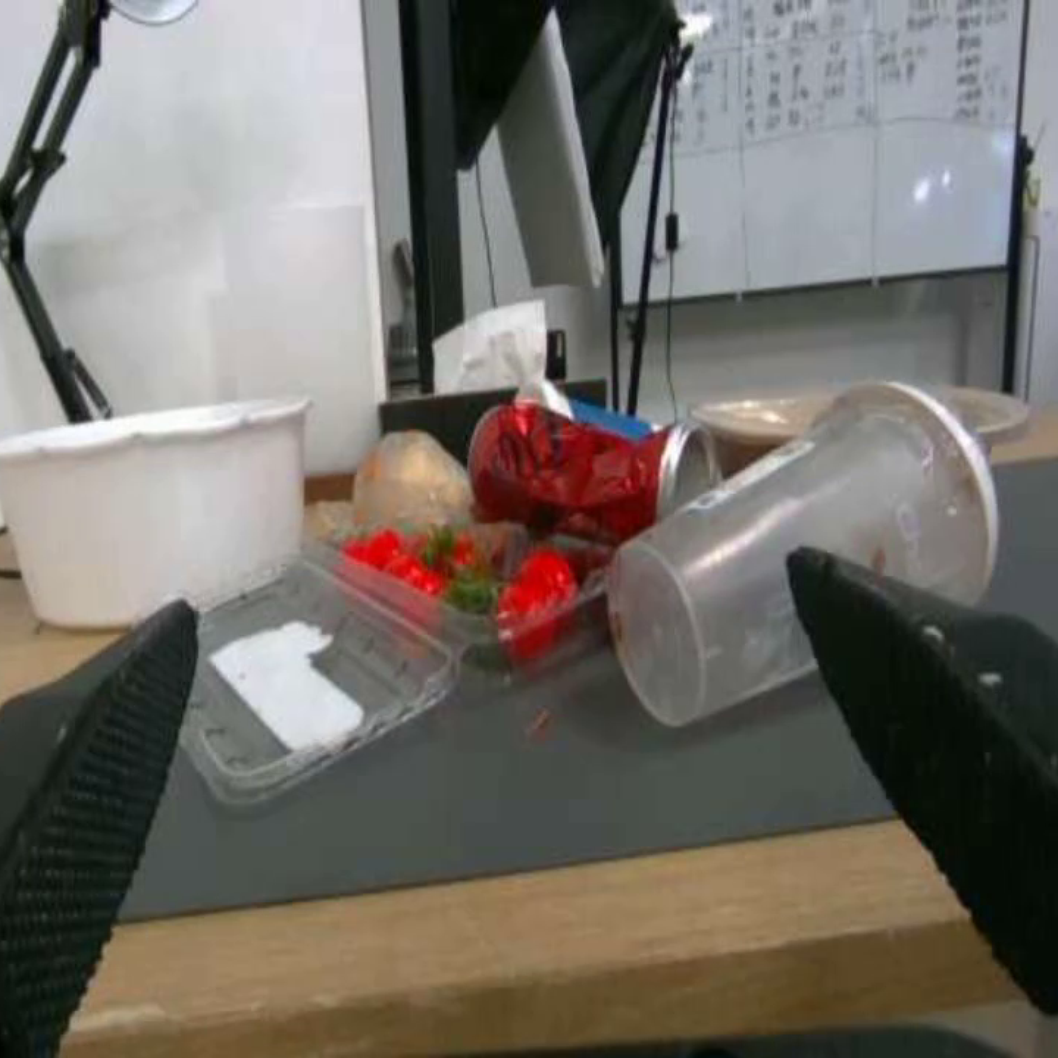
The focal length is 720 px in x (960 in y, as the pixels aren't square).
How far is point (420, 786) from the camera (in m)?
0.256
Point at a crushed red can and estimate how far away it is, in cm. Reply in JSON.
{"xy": [553, 472], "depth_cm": 38.5}
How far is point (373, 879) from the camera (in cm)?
21.4
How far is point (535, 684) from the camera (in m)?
0.318
